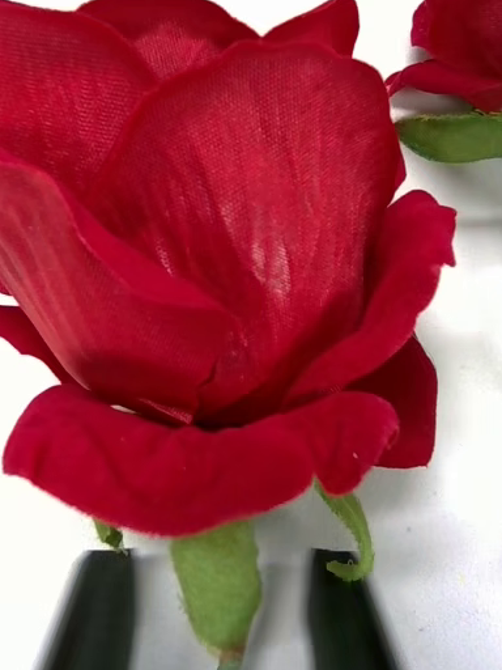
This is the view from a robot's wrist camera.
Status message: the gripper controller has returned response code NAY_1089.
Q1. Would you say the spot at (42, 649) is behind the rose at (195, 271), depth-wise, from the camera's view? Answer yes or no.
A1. Yes

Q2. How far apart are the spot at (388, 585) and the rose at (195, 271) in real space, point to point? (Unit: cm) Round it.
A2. 9 centimetres

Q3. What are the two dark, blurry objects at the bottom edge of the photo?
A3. They appear to be the fingers of the gripper.

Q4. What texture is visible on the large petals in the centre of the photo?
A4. The petals show a fine woven fabric texture.

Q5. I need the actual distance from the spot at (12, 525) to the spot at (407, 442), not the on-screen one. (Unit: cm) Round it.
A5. 8 centimetres

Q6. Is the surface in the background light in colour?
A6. Yes, the background surface is white or pale grey.

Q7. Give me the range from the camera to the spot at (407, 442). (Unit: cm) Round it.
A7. 9 centimetres

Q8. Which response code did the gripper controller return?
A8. NAY_1089

